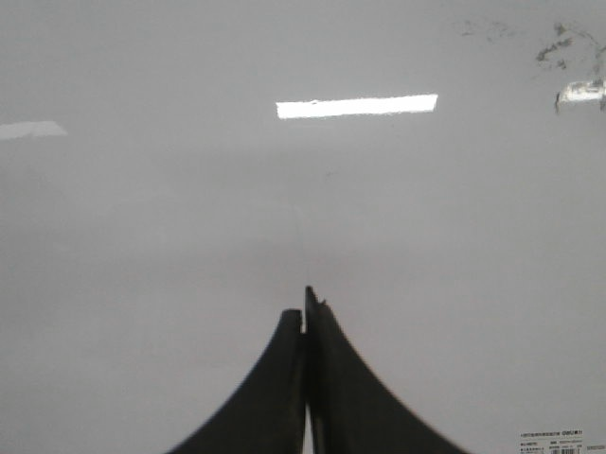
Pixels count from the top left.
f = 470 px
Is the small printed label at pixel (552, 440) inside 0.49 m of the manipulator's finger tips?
Yes.
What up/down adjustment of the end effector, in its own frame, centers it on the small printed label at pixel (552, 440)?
Down 0.212 m.
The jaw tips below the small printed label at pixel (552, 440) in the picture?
No.
